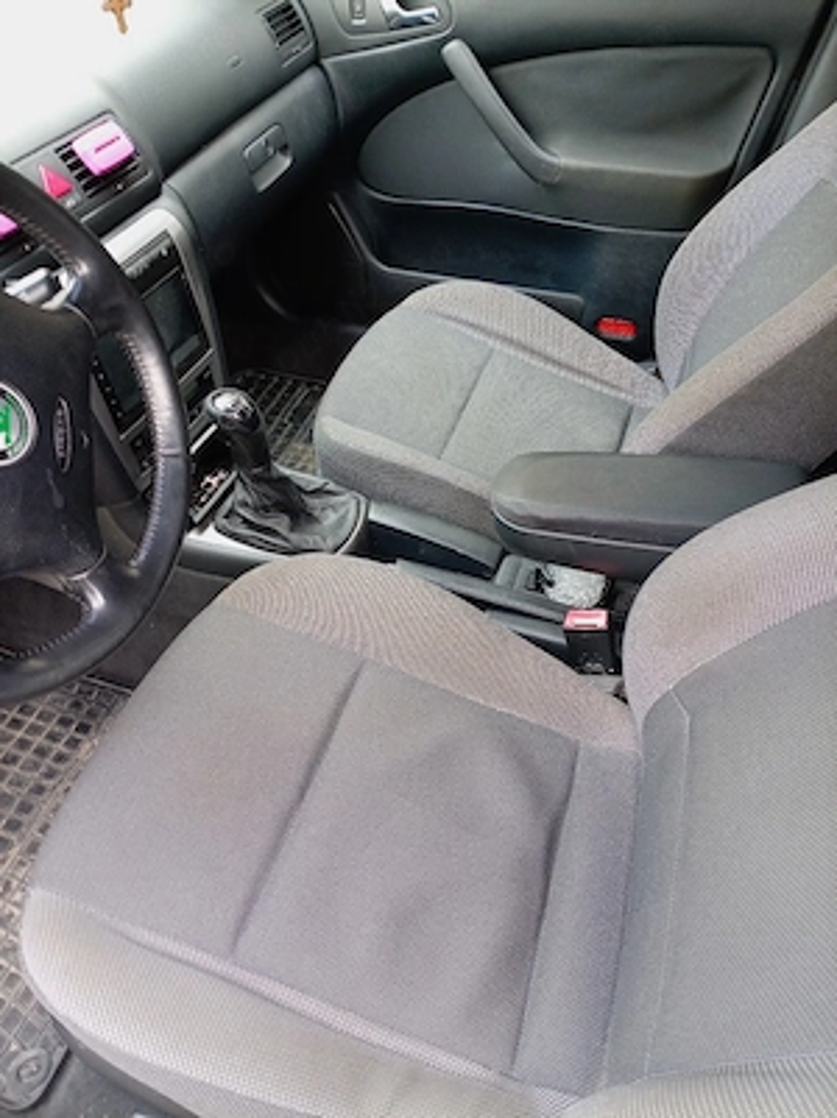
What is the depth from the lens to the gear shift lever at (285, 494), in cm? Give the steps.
Edges: (207, 400), (357, 537)
Real size across the line of sight ≈ 24.5 cm
Size in pixels = sqrt((357 - 207)^2 + (537 - 400)^2) = 203 px
Focal length ≈ 810 px
Distance = focal length * real size / size in pixels = 810 * 24.5 / 203 = 97.8 cm
